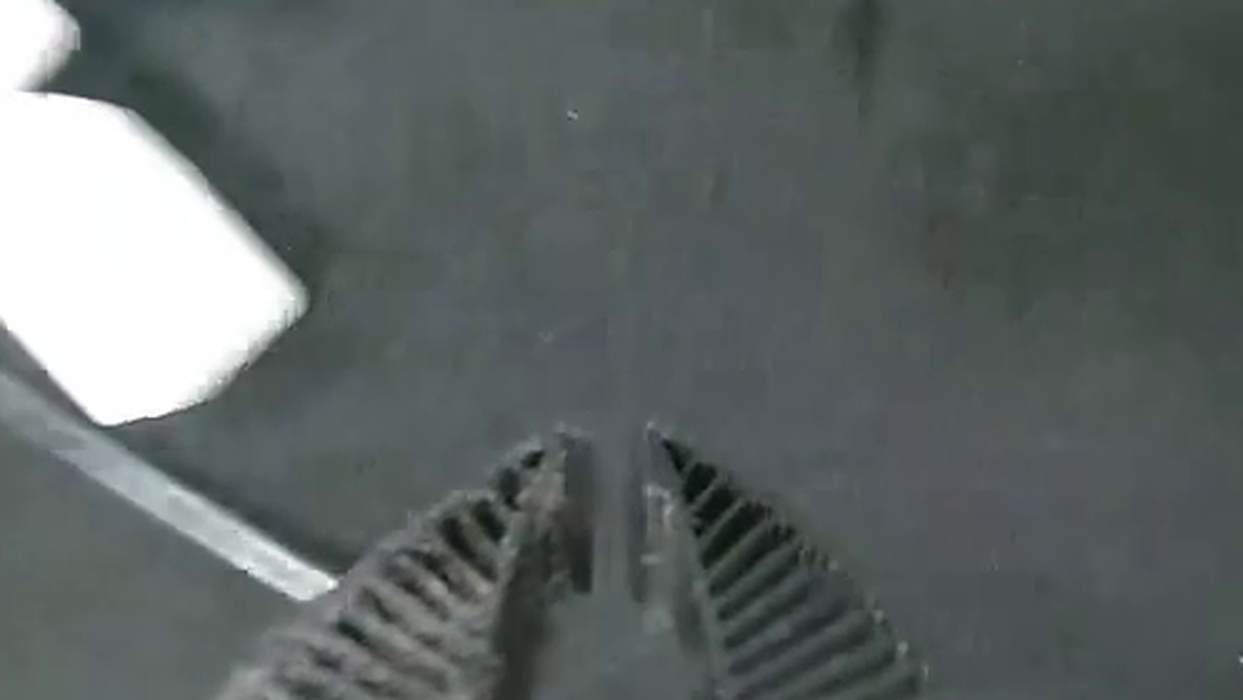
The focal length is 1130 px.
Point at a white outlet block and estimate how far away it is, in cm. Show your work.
Location: (83, 231)
Opposite edges: (16, 334), (195, 170)
Span in the image = sqrt((195 - 16)^2 + (334 - 170)^2) = 243 px
Physical span ≈ 4.0 cm
Depth = focal length * physical span / span in the image = 1130 * 4.0 / 243 = 18.6 cm
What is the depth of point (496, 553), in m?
0.108
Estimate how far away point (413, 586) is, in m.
0.104
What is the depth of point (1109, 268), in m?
0.198
